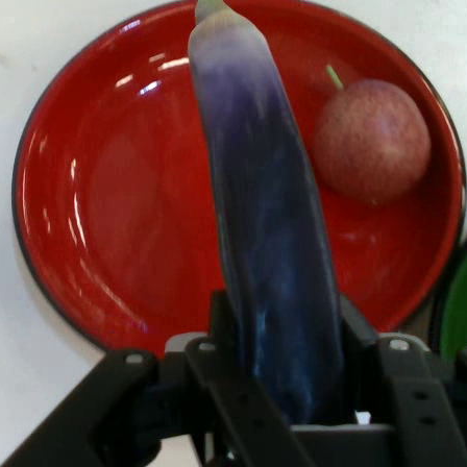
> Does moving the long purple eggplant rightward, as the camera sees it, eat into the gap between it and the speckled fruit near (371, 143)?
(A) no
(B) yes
B
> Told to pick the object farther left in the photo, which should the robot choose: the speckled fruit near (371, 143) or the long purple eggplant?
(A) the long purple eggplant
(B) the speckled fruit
A
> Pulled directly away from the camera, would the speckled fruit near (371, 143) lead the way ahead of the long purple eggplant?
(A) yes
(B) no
A
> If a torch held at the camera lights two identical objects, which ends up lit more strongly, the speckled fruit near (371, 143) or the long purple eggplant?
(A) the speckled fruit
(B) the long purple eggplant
B
